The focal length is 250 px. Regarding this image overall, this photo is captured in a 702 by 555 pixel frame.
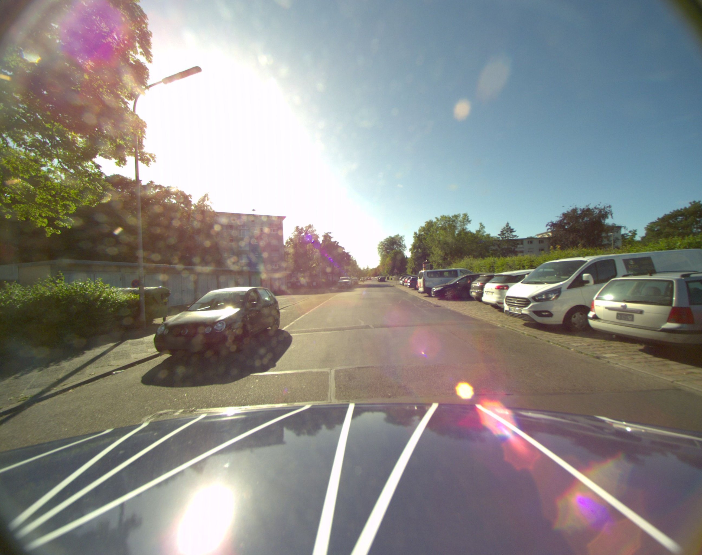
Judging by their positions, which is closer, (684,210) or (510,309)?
(510,309)

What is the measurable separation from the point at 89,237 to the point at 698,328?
32.6 meters

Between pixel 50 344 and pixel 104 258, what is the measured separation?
24.4 meters

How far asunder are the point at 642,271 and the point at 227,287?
25642mm

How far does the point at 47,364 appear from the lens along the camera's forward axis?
5.40 m

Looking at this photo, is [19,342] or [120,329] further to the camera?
[120,329]

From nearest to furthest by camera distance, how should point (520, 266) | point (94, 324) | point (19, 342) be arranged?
point (19, 342) → point (94, 324) → point (520, 266)

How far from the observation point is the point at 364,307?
13.2 m

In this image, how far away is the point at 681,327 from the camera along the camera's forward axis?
394 cm

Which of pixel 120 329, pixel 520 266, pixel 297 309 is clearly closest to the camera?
pixel 120 329

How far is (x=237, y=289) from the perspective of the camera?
24.7 metres

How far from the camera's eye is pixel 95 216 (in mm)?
21419

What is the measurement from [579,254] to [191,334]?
17.8 m

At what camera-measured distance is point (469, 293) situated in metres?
13.3

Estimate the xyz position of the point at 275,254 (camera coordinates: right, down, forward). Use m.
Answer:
(-17.75, -6.01, 56.86)

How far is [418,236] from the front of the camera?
2859 inches

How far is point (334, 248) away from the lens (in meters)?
53.7

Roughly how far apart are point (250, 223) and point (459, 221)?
42.6 meters

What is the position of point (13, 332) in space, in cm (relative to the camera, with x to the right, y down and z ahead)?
(-760, 118, 554)

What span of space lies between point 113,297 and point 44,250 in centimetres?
1967

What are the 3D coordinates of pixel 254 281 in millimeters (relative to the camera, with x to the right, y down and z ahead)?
(-11308, 158, 28351)

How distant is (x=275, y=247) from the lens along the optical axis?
186 ft

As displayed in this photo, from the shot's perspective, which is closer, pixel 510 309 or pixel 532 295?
pixel 532 295
